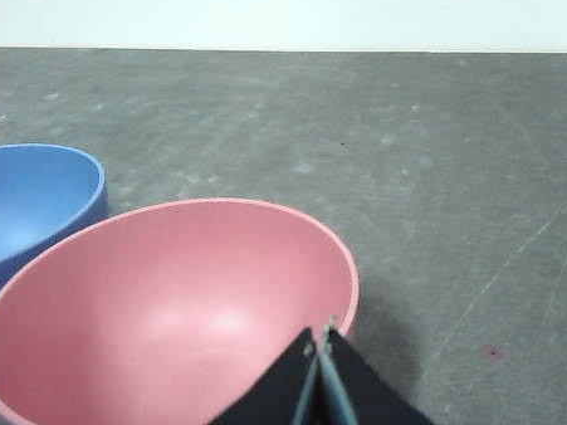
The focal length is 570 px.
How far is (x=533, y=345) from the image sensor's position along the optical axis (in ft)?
0.943

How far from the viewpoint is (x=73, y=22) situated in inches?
34.14

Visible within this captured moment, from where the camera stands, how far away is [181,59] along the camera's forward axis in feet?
2.613

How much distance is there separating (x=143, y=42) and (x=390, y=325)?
26.65 inches

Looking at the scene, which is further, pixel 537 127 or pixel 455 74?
pixel 455 74

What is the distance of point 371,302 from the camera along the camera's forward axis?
12.96 inches

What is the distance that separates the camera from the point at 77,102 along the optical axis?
67.2 cm

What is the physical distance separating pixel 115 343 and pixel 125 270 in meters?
0.036

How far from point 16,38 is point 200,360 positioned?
2.604ft

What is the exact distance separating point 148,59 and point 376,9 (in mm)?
317

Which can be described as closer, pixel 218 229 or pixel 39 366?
pixel 39 366

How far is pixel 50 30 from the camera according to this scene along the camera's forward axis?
2.906 ft

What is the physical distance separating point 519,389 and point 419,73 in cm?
48.3

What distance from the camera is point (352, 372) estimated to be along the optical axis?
0.104 metres

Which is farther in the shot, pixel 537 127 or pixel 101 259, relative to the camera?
pixel 537 127

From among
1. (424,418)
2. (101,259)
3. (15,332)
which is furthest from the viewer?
(101,259)

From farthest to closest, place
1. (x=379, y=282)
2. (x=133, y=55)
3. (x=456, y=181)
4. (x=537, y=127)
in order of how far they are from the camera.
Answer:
(x=133, y=55), (x=537, y=127), (x=456, y=181), (x=379, y=282)

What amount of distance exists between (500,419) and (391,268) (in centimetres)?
12.2

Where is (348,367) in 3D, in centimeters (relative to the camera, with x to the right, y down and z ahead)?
(1.2, 2.9, 10.6)

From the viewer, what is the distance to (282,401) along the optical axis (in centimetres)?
9.3

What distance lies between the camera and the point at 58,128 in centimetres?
60.5

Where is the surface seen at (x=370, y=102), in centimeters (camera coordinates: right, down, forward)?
(9.2, -11.7, 60.3)

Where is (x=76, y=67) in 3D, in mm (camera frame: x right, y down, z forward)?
(-280, -197, 800)
